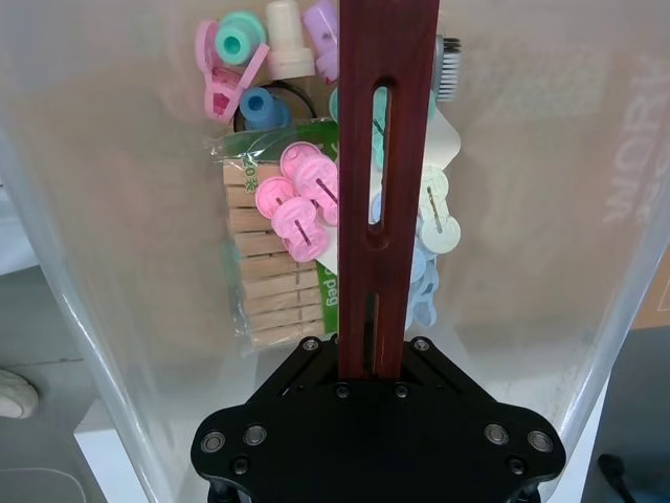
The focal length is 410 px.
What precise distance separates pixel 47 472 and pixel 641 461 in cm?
177.5

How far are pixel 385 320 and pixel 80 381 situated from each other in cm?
116.0

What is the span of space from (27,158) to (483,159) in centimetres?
34.2

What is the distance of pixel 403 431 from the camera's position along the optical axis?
0.111 metres

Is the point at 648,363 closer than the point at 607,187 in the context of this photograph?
No

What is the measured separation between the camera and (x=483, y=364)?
409 mm

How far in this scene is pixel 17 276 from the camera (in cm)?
91.6

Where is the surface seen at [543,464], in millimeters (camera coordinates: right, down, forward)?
(53, 53, 102)

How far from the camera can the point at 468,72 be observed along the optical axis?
0.293 meters

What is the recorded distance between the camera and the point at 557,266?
0.373 metres

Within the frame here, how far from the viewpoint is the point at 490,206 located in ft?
1.122

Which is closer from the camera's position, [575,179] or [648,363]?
[575,179]

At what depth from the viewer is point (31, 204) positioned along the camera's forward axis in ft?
1.019

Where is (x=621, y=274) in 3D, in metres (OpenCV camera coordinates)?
(0.270, 0.021, 0.381)

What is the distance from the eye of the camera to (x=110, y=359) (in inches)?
14.66

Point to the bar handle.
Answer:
(387, 105)

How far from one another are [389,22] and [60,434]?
1.362m

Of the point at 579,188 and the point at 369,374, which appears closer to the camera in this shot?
the point at 369,374
